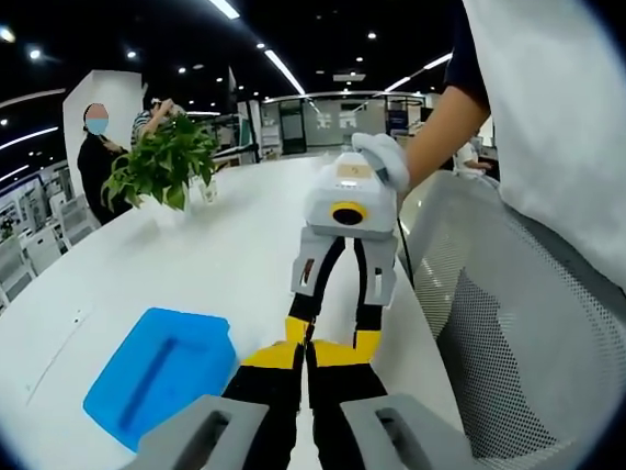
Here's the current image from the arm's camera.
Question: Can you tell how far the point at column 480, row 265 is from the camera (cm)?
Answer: 23.5 cm

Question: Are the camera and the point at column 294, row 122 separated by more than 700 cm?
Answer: No

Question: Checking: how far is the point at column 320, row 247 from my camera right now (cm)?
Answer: 20.8 cm

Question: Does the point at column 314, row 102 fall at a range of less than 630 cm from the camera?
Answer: Yes

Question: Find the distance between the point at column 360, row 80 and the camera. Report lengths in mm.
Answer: 4768 mm

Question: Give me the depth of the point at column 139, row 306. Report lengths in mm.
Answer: 298 mm

